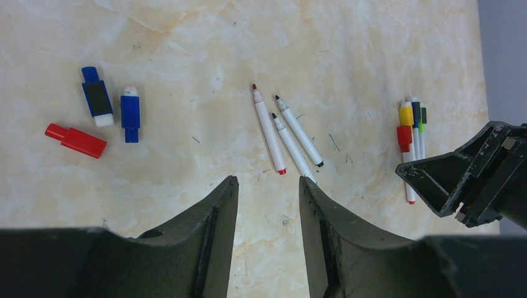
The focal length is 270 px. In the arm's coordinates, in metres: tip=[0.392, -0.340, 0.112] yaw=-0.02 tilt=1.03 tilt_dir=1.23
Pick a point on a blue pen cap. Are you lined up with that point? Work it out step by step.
Blue pen cap: pixel (130, 119)
Spot straight below the gripper: (217, 179)
Gap right in the image ≈ -0.069 m
Gap up in the image ≈ 0.044 m
Image right, in the arm's axes = (cos(yaw), sin(yaw)) = (cos(-0.02), sin(-0.02)) = (1.000, -0.020)
Image up, in the arm's axes = (-sin(yaw), cos(yaw)) = (0.020, 1.000)
Move = gap right × image right + gap up × image up = -0.069 × (1.000, -0.020) + 0.044 × (0.020, 1.000) = (-0.068, 0.045) m
Target = tip + move = (0.392, -0.340) + (-0.068, 0.045) = (0.324, -0.295) m
Distance to move = √((-0.068)² + 0.045²) = 0.082 m
Lined up (within 0.02 m)? 0.082 ≥ 0.02, so no
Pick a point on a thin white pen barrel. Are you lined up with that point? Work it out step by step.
Thin white pen barrel: pixel (270, 133)
Spot straight below the gripper: (217, 179)
Gap right in the image ≈ 0.048 m
Gap up in the image ≈ 0.043 m
Image right, in the arm's axes = (cos(yaw), sin(yaw)) = (cos(-0.02), sin(-0.02)) = (1.000, -0.020)
Image up, in the arm's axes = (-sin(yaw), cos(yaw)) = (0.020, 1.000)
Move = gap right × image right + gap up × image up = 0.048 × (1.000, -0.020) + 0.043 × (0.020, 1.000) = (0.049, 0.042) m
Target = tip + move = (0.392, -0.340) + (0.049, 0.042) = (0.441, -0.298) m
Distance to move = √(0.049² + 0.042²) = 0.065 m
Lined up (within 0.02 m)? 0.065 ≥ 0.02, so no
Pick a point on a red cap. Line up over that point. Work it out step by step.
Red cap: pixel (403, 130)
Spot straight below the gripper: (217, 179)
Gap right in the image ≈ 0.243 m
Gap up in the image ≈ 0.060 m
Image right, in the arm's axes = (cos(yaw), sin(yaw)) = (cos(-0.02), sin(-0.02)) = (1.000, -0.020)
Image up, in the arm's axes = (-sin(yaw), cos(yaw)) = (0.020, 1.000)
Move = gap right × image right + gap up × image up = 0.243 × (1.000, -0.020) + 0.060 × (0.020, 1.000) = (0.244, 0.055) m
Target = tip + move = (0.392, -0.340) + (0.244, 0.055) = (0.636, -0.285) m
Distance to move = √(0.244² + 0.055²) = 0.250 m
Already lined up (within 0.02 m)? 0.250 ≥ 0.02, so no
